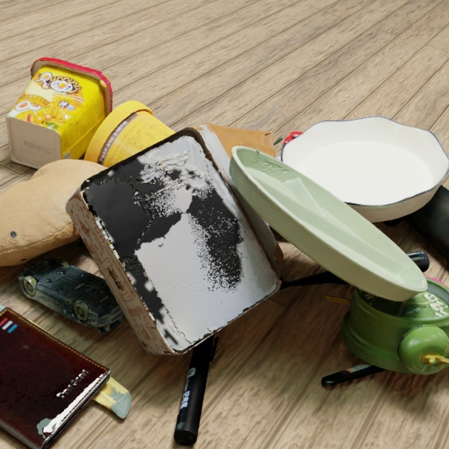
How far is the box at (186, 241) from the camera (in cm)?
70.7
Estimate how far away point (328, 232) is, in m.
0.690
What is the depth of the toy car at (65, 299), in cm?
70.8
